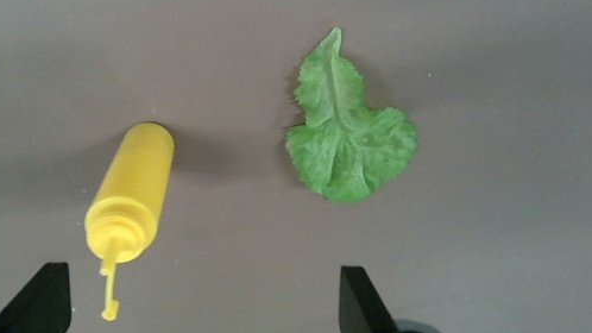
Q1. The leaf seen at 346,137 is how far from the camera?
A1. Around 426 millimeters

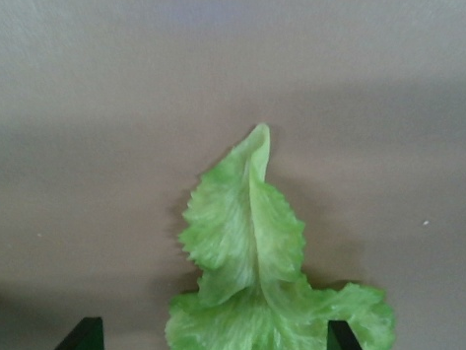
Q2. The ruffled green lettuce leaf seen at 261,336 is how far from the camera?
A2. Around 201 millimeters

